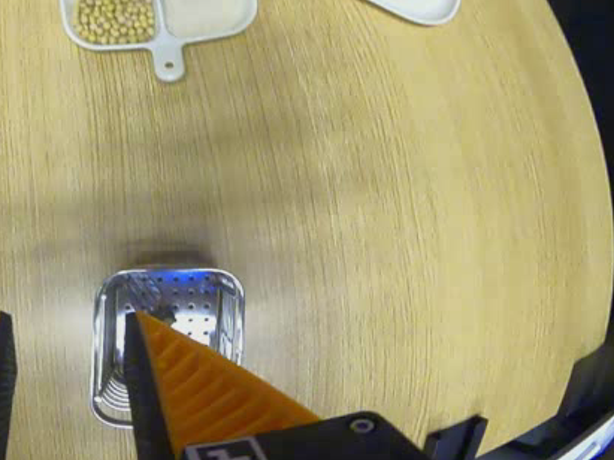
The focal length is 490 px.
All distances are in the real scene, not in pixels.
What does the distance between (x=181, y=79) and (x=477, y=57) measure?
0.262 meters

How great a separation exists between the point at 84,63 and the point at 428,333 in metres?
0.357

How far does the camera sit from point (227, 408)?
0.349ft

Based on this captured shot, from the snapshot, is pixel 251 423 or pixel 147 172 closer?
pixel 251 423

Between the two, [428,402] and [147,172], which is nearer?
[147,172]

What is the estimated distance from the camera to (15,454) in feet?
0.960

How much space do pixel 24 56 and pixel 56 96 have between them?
5.0 centimetres

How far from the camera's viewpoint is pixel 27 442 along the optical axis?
0.296 m

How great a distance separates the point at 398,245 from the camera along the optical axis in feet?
1.198

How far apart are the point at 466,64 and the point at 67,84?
1.091 feet

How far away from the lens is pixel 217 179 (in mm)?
333

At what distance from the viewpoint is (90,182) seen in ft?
1.023

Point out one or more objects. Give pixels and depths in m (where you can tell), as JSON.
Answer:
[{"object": "round table", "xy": [368, 197], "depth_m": 0.360}, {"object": "metal cutlery holder", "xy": [169, 315]}]

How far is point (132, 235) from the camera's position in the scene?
0.318 m

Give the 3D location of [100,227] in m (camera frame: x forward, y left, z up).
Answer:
(0.313, 0.139, 0.000)

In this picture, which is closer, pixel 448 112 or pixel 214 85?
pixel 214 85

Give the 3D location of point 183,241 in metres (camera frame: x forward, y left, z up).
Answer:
(0.327, 0.084, -0.009)

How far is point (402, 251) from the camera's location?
1.202 feet
